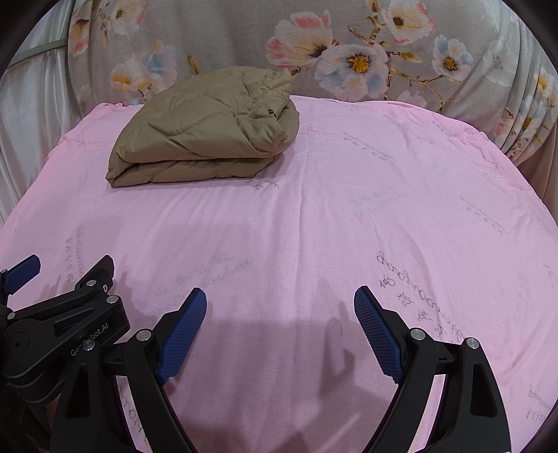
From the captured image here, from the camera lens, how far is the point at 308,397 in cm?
9.5

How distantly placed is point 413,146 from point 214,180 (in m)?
0.378

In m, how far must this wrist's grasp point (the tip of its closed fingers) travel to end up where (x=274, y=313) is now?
0.016

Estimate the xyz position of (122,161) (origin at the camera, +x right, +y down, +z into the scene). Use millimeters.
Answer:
(-210, -95, 218)

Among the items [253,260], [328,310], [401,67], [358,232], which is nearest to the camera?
[328,310]

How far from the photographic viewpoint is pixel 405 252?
0.558ft

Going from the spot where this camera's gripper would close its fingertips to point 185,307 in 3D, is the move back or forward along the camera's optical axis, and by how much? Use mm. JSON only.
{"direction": "back", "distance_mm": 39}

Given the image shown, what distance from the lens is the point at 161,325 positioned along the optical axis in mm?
75

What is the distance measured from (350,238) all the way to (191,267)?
13.3 centimetres

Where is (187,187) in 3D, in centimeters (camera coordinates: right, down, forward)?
(-11.1, -5.4, 23.5)

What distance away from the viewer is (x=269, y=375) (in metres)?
0.105

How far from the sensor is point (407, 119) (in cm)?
46.6

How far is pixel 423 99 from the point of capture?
0.464m

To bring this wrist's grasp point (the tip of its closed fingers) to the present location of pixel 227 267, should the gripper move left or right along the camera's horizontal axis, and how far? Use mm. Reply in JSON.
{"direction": "left", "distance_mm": 41}

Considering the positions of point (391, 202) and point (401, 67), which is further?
point (401, 67)

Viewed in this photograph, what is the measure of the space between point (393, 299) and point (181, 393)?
6.20 inches

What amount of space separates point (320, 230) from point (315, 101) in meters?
0.450

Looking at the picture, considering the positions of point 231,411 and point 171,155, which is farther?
point 171,155

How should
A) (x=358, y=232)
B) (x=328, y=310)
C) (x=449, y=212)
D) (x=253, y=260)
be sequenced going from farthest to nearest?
1. (x=449, y=212)
2. (x=358, y=232)
3. (x=253, y=260)
4. (x=328, y=310)

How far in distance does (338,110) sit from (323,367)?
1.674ft

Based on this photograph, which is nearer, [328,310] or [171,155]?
[328,310]

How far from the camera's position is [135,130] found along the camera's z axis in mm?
213

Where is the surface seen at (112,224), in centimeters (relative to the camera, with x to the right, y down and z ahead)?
(-18.8, -1.0, 18.6)

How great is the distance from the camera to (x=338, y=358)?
112 millimetres

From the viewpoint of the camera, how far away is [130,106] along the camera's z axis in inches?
19.41

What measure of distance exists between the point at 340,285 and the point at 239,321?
0.244ft

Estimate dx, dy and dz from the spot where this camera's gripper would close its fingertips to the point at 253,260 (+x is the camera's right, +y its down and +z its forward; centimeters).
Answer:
(-2.2, -1.6, 3.3)
